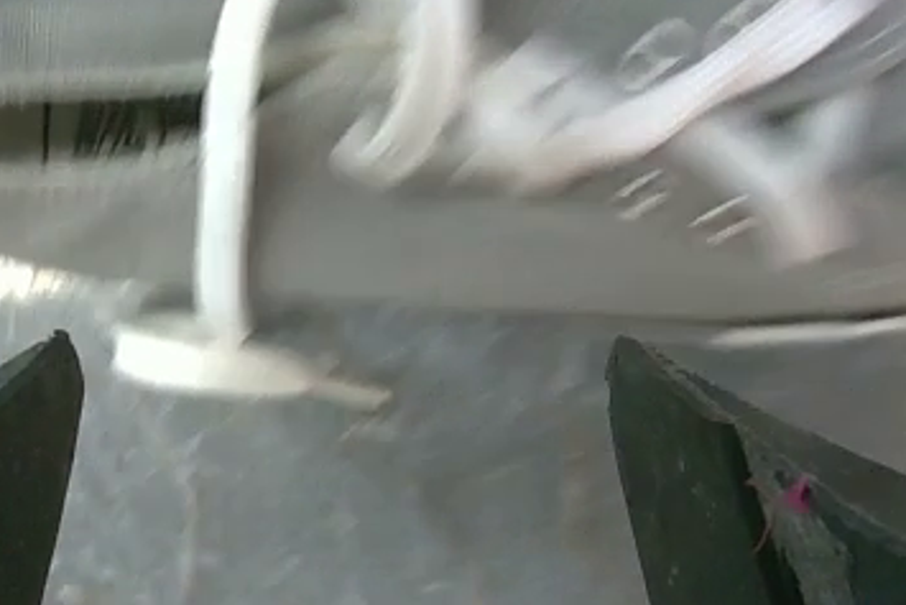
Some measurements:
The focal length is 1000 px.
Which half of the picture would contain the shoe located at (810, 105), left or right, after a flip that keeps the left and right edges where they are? right
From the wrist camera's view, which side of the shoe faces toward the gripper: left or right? left
